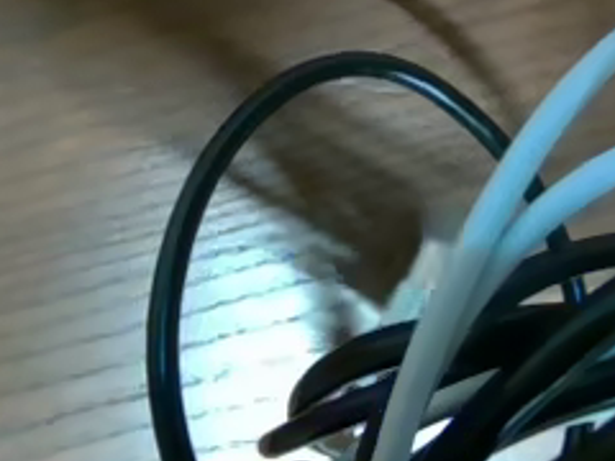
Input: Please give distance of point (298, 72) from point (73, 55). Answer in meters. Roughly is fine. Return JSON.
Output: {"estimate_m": 0.04}
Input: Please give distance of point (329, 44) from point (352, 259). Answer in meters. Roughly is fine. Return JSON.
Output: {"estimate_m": 0.05}
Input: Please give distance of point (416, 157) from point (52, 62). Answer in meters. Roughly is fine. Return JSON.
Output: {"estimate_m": 0.07}
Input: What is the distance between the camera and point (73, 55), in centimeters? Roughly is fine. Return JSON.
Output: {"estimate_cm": 16}
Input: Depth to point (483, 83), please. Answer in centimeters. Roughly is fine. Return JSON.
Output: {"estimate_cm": 17}
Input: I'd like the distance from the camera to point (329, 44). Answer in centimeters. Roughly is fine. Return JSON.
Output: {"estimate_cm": 16}
